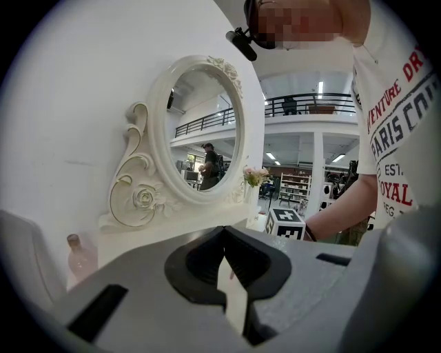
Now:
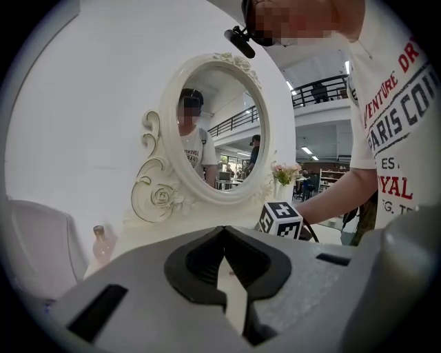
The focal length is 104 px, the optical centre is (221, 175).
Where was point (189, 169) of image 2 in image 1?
[173, 168]
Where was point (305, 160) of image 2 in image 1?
[269, 165]
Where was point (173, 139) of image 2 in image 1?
[160, 136]
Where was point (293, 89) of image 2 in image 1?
[266, 100]
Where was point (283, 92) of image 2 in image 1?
[258, 103]
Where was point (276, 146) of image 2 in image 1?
[248, 151]
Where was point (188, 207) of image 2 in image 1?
[170, 208]
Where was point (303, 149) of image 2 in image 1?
[267, 154]
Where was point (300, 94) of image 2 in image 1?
[271, 105]
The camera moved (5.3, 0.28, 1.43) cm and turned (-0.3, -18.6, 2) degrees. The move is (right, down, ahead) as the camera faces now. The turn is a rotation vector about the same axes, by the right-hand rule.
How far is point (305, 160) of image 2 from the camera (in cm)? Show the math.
Match in image 1: (269, 165)
Lens distortion: too large to triangulate
Depth by eye: about 442.6 cm
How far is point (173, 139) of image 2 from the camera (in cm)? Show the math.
Match in image 1: (160, 136)
Lens distortion: too large to triangulate
Depth by eye: about 26.4 cm
